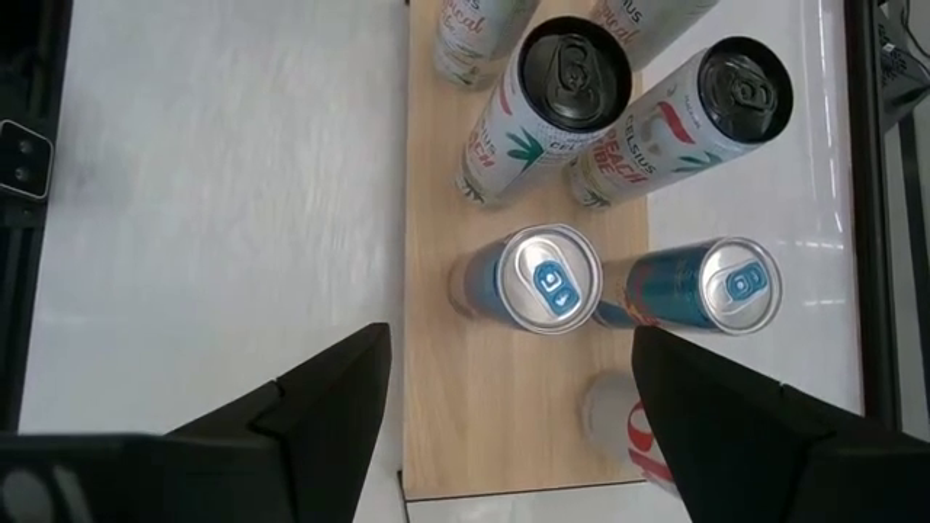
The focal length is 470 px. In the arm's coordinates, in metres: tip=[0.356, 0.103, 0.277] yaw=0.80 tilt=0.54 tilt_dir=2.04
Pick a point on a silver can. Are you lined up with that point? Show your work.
Silver can: at (647, 22)
Spot straight below the gripper: (423, 339)
Gap right in the image ≈ 0.122 m
Gap up in the image ≈ 0.189 m
Image right, in the arm's axes = (cos(yaw), sin(yaw)) = (cos(0.80), sin(0.80)) = (0.697, 0.717)
Image up, in the arm's axes = (-sin(yaw), cos(yaw)) = (-0.717, 0.697)
Move = gap right * image right + gap up * image up = 0.122 * (0.697, 0.717) + 0.189 * (-0.717, 0.697) = (-0.050, 0.219) m
Goal = tip + move = (0.356, 0.103) + (-0.050, 0.219) = (0.306, 0.322) m
Length of the move = sqrt((-0.050)^2 + 0.219^2) = 0.225 m
Lined up (within 0.02 m)? 0.225 >= 0.02, so no
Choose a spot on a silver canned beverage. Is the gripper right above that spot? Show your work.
Silver canned beverage: at (525, 284)
Spot straight below the gripper: (423, 339)
Gap right in the image ≈ 0.034 m
Gap up in the image ≈ 0.026 m
Image right, in the arm's axes = (cos(yaw), sin(yaw)) = (cos(0.80), sin(0.80)) = (0.697, 0.717)
Image up, in the arm's axes = (-sin(yaw), cos(yaw)) = (-0.717, 0.697)
Move = gap right * image right + gap up * image up = 0.034 * (0.697, 0.717) + 0.026 * (-0.717, 0.697) = (0.005, 0.042) m
Goal = tip + move = (0.356, 0.103) + (0.005, 0.042) = (0.361, 0.145) m
Length of the move = sqrt(0.005^2 + 0.042^2) = 0.042 m
Lined up (within 0.02 m)? 0.042 >= 0.02, so no
